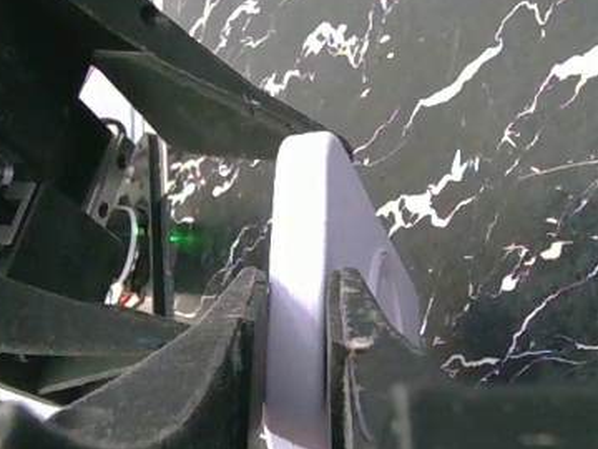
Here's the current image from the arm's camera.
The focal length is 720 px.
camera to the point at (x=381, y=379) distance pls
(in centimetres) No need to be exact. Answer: Roughly 9 centimetres from the viewpoint.
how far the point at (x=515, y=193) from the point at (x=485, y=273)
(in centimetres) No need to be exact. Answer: Best guess: 3 centimetres.
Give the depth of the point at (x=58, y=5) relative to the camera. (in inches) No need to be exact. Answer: About 8 inches from the camera.
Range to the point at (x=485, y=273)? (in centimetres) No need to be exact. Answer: 27 centimetres from the camera.
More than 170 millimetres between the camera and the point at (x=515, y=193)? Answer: yes
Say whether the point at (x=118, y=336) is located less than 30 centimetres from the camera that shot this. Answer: yes
